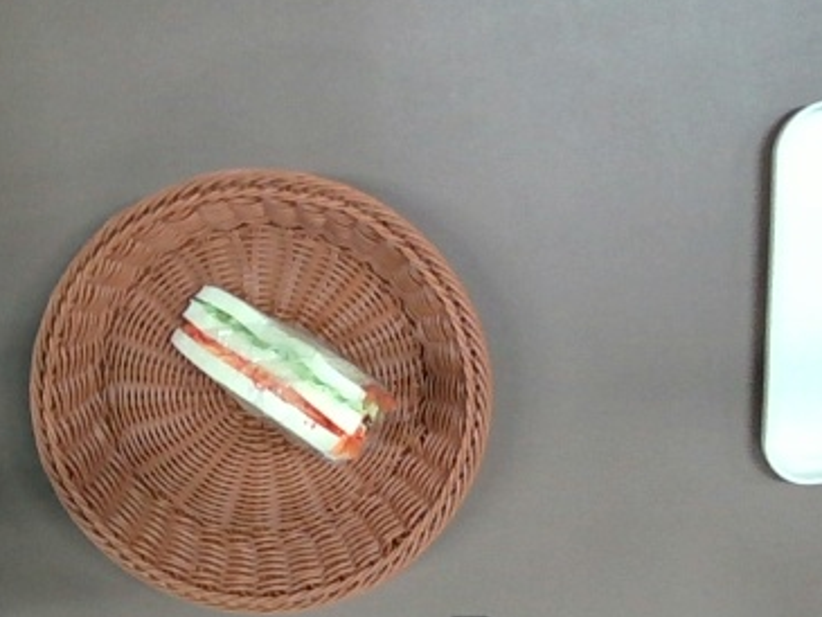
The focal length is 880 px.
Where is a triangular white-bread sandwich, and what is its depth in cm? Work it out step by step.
Location: (275, 370)
Endpoints: (254, 408), (302, 334)
Size in the image = sqrt((302 - 254)**2 + (408 - 334)**2) = 88 px
Actual size ~ 5.2 cm
Depth = focal length * actual size / size in the image = 880 * 5.2 / 88 = 52.0 cm
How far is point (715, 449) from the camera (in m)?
0.623
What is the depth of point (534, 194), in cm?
58.4
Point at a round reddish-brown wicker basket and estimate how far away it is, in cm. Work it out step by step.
Location: (104, 467)
Endpoints: (30, 391), (492, 391)
Size in the image = 492 - 30 = 462 px
Actual size ~ 29.3 cm
Depth = focal length * actual size / size in the image = 880 * 29.3 / 462 = 55.8 cm
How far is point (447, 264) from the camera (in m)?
0.594
